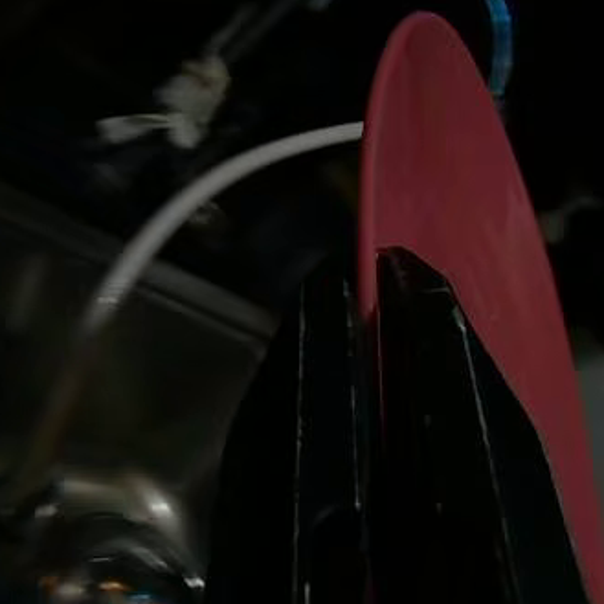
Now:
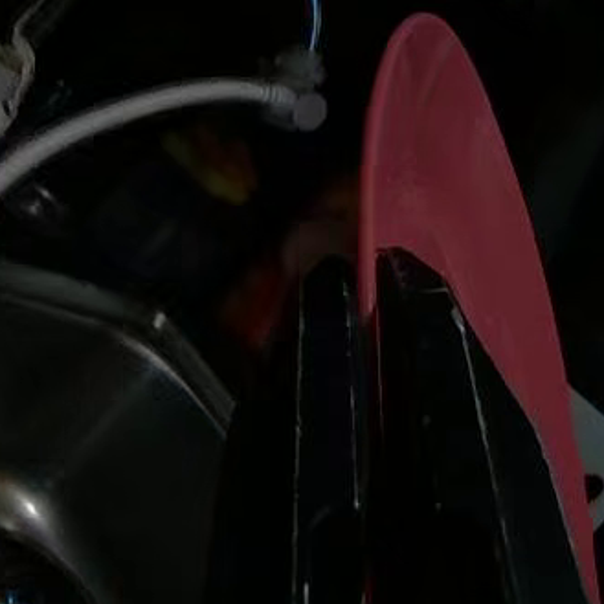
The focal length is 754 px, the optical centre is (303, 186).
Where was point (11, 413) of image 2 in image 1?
[157, 413]
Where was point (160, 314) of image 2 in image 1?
hidden
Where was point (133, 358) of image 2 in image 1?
hidden
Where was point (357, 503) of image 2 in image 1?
on the gripper
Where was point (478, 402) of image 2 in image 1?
on the gripper
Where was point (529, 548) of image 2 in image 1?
on the gripper
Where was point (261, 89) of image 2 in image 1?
hidden
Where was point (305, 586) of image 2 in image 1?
on the gripper
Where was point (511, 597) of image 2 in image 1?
on the gripper
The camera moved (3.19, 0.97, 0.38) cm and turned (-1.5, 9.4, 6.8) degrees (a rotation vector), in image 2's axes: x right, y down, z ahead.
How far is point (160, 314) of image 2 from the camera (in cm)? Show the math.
Same point in image 1: hidden, so can't triangulate
Depth ~ 67.0 cm
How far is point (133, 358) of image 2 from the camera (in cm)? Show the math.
Same point in image 1: hidden, so can't triangulate
Depth ~ 61.3 cm
